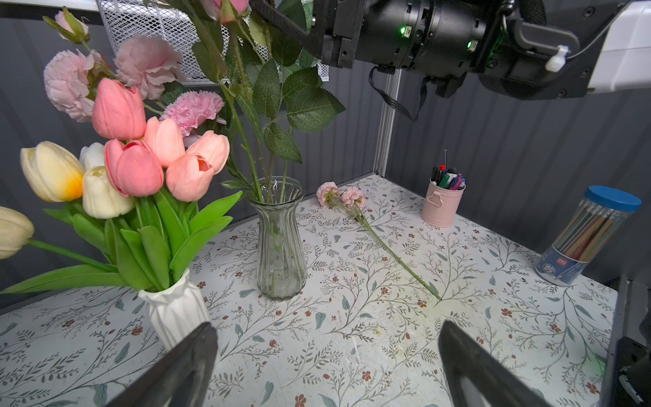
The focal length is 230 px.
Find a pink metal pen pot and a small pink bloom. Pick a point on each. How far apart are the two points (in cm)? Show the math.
Pink metal pen pot: pixel (441, 201), depth ~ 62.9 cm
Small pink bloom: pixel (148, 60), depth ~ 26.0 cm
Difference across the image ~ 54.6 cm
Depth difference = 62.9 - 26.0 = 36.9 cm
Total distance = sqrt(difference across the image**2 + depth difference**2) = sqrt(54.6**2 + 36.9**2) = 65.9 cm
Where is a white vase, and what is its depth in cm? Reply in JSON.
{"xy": [177, 306], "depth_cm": 26.6}
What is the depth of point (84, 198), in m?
0.19
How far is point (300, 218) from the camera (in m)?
0.68
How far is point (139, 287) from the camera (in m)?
0.24
